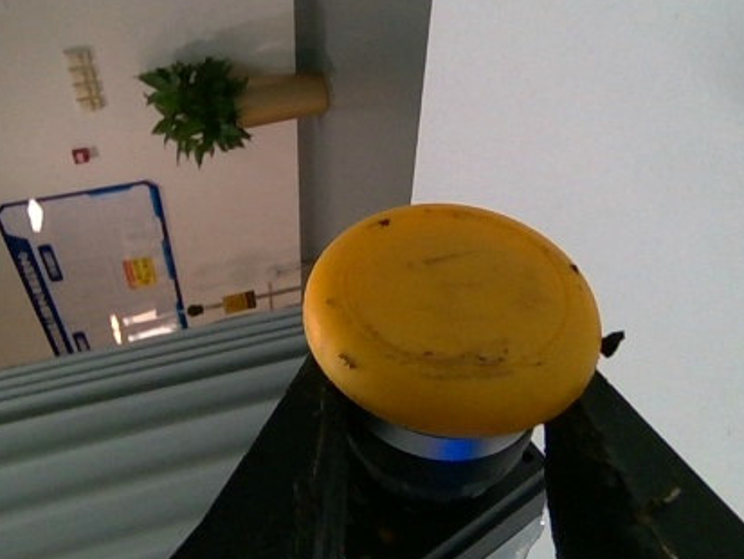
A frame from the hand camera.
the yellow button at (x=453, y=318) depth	80 mm.
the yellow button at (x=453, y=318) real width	34 mm.
